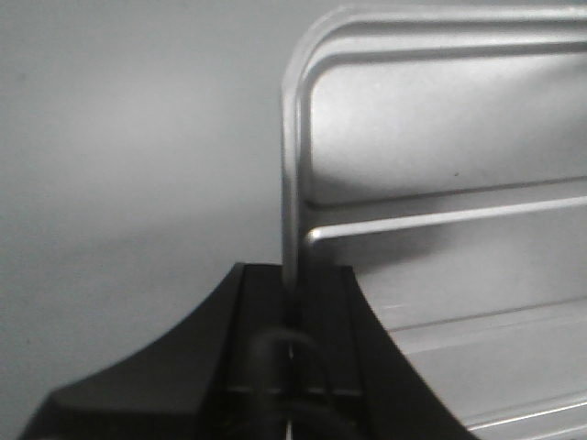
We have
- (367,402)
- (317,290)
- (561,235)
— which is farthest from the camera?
(561,235)

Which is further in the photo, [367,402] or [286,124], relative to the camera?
[286,124]

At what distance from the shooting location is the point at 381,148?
12.7 cm

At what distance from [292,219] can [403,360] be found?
0.151 ft

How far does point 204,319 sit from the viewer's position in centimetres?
8.8

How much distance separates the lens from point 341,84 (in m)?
0.120

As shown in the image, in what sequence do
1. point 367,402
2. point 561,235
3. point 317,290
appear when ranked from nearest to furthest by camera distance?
point 367,402 → point 317,290 → point 561,235

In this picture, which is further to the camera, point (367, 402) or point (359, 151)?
point (359, 151)

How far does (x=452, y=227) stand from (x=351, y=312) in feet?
0.188

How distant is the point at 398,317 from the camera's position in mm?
148

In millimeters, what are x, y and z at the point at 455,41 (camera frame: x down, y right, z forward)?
(-42, 45, 120)

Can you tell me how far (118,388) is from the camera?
0.062 metres

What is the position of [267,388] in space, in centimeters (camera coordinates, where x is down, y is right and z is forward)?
(3.3, -0.3, 8.0)

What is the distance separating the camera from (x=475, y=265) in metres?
0.145

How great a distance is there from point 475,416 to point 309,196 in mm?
117

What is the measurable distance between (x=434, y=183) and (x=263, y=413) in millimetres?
84

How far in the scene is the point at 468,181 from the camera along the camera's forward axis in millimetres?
135

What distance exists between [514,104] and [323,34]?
0.062 meters

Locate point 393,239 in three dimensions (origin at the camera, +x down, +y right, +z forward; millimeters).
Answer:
(12, 32, 133)

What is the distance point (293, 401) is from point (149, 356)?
26 millimetres

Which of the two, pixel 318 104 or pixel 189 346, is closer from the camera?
pixel 189 346

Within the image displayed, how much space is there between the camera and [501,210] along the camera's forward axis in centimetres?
13.5

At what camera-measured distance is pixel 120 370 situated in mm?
68
